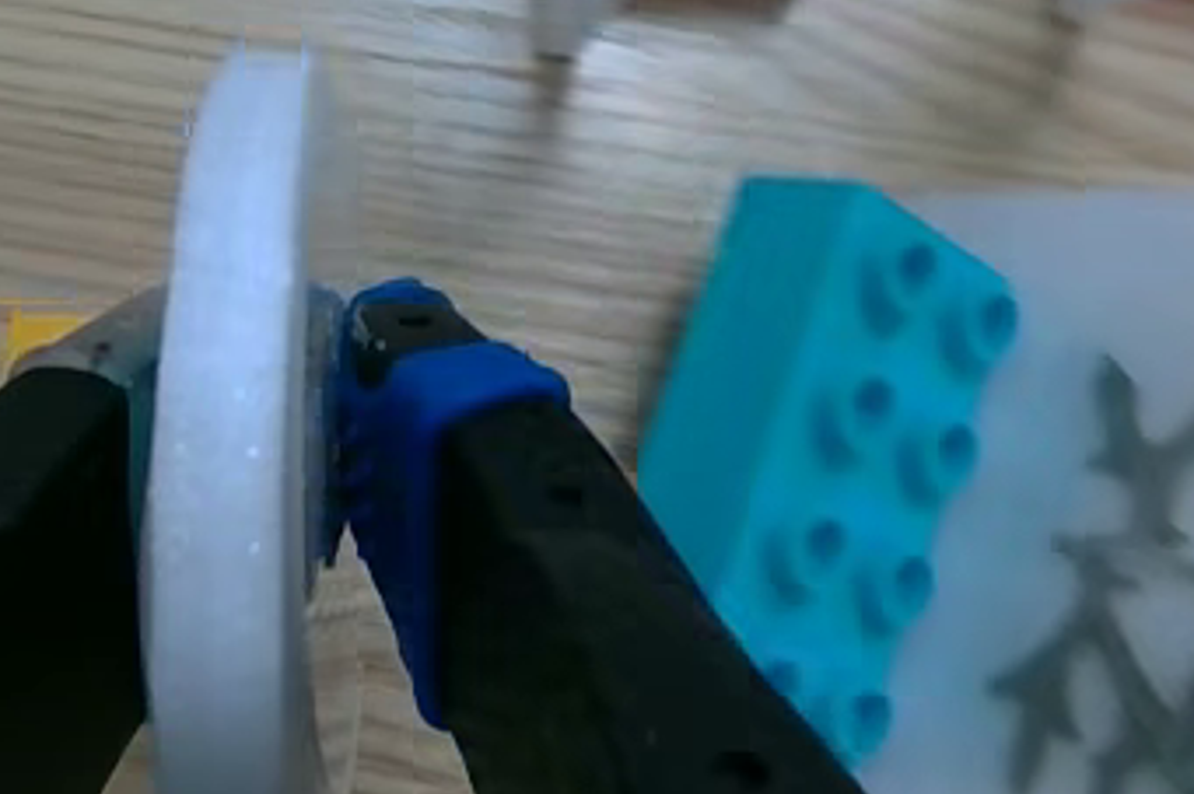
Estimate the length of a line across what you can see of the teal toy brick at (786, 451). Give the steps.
True span ≈ 3.5 cm
Edges: (659, 410), (948, 505)
Apparent span = √((948 - 659)² + (505 - 410)²) = 304 px
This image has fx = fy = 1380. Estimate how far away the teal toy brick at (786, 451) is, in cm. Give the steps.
Distance from the camera = focal length × true span / apparent span = 1380 × 3.5 / 304 = 15.9 cm
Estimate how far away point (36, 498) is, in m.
0.090
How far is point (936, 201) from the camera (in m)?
0.191
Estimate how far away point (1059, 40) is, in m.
0.197
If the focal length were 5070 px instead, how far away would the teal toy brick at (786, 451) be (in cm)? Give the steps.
Distance from the camera = focal length × true span / apparent span = 5070 × 3.5 / 304 = 58.4 cm
